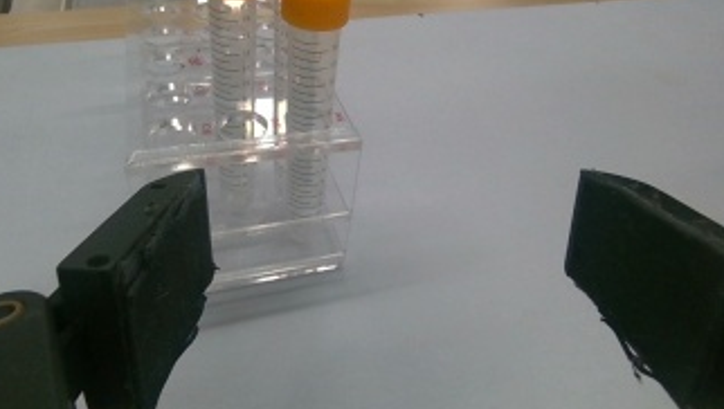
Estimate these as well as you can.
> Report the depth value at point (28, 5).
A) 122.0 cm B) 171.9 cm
B) 171.9 cm
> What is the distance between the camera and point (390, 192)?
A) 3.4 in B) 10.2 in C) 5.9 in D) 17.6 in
B) 10.2 in
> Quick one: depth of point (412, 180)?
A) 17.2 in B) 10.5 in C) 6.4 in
B) 10.5 in
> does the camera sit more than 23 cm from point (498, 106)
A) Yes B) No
A) Yes
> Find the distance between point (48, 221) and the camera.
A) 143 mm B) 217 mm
B) 217 mm
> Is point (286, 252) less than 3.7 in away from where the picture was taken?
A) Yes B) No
B) No
